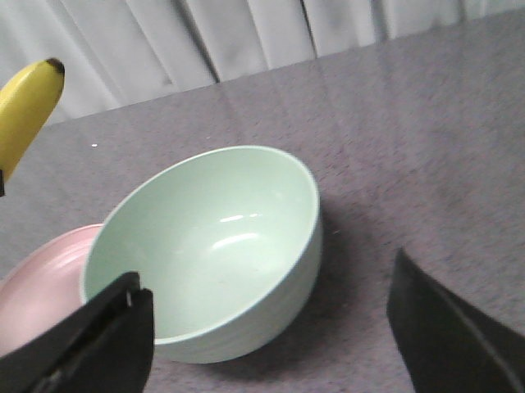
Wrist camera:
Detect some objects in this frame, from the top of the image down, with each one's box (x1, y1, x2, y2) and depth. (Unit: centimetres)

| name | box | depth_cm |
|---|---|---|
| white curtain | [0, 0, 525, 122] | 76.0 |
| light green bowl | [81, 146, 322, 363] | 41.0 |
| pink bowl | [0, 224, 102, 356] | 47.6 |

